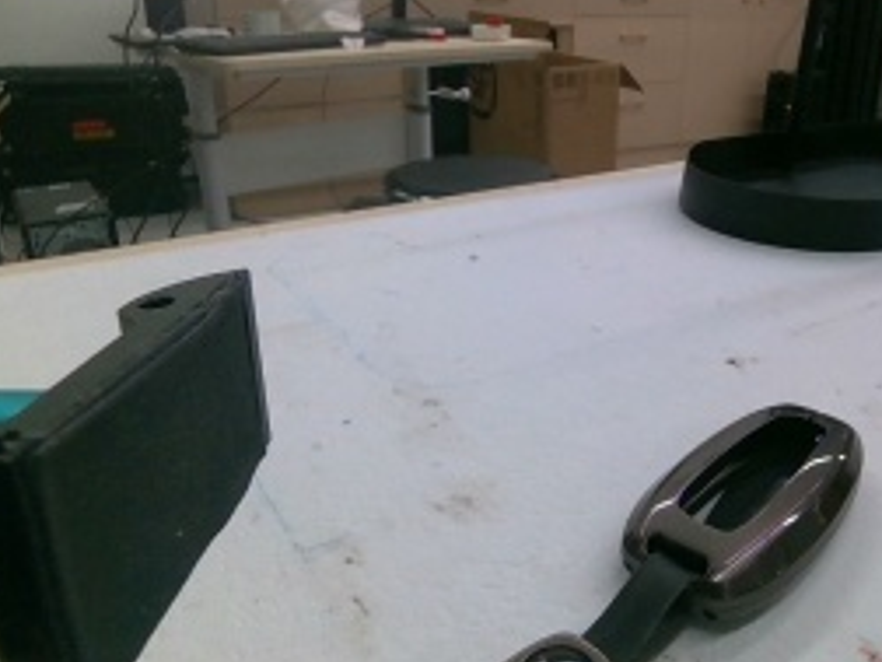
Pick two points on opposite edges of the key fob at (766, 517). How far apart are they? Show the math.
Actual span ≈ 3.7 cm
Endpoints: (688, 459), (815, 553)
Span in pixels = √((815 − 688)² + (553 − 459)²) = 158 px
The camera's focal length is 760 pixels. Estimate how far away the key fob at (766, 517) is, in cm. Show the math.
Distance = focal length × actual span / span in pixels = 760 × 3.7 / 158 = 17.8 cm
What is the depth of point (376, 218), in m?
0.450
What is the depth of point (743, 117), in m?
3.472
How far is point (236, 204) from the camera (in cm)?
203.6
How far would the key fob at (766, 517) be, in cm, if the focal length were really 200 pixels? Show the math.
Distance = focal length × actual span / span in pixels = 200 × 3.7 / 158 = 4.7 cm
